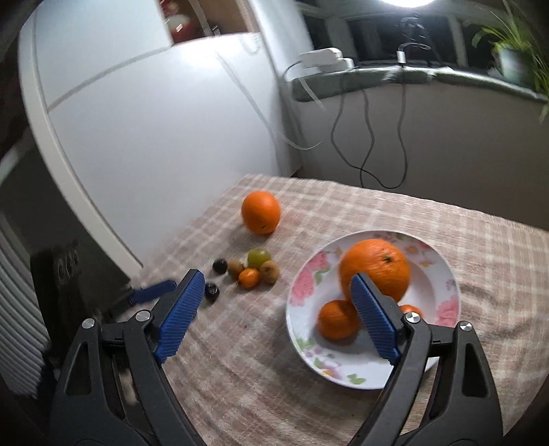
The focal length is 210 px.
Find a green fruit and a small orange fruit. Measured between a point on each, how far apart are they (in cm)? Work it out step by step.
Green fruit: pixel (258, 257), depth ≈ 27.9 cm
Small orange fruit: pixel (338, 316), depth ≈ 16.3 cm
Gap in the image plane ≈ 8.4 cm
Depth gap = 27.9 - 16.3 = 11.6 cm
Distance = sqrt(gap in the image plane^2 + depth gap^2) = sqrt(8.4^2 + 11.6^2) = 14.3 cm
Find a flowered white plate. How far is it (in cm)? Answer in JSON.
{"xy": [353, 364], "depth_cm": 14.0}
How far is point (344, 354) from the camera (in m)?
0.155
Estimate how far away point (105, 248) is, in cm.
31.6
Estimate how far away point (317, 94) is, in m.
0.532
